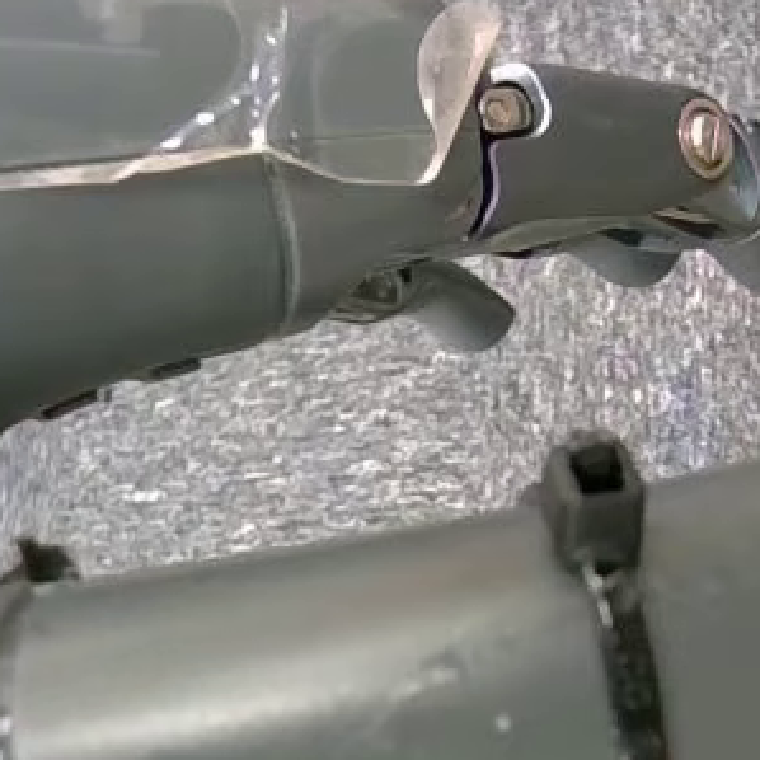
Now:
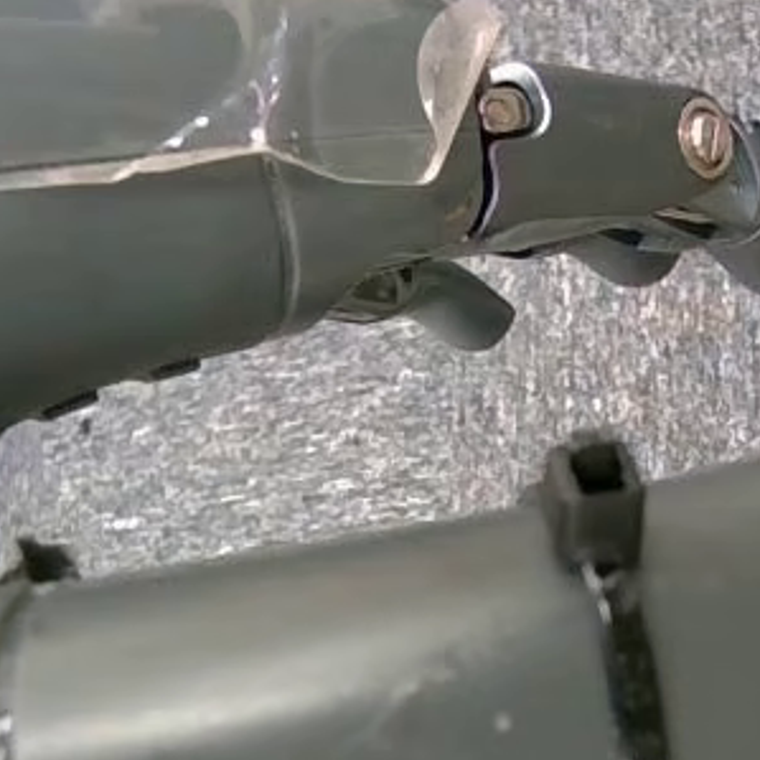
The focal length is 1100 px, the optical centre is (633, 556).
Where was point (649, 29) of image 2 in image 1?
[704, 9]
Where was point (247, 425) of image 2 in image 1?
[274, 401]
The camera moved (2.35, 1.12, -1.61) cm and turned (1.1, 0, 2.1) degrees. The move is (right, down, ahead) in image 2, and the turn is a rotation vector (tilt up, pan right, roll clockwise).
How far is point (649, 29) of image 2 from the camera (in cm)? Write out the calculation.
In image 1: (704, 9)
Lens distortion: small
Without the rotation = (704, 9) rotated by (-1.1, 0, -2.1) degrees = (684, 33)
Parallax in x = 684 - 649 = 35 px
Pixels from centre = 684 - 633 = 51 px
Depth = (focal length * move right - pixels from centre * move ahead) / parallax = (1100 * 2.35 - 51 * (-1.61)) / 35 = (2585 - (-82.11)) / 35 = 2667.11 / 35 = 76.2 cm
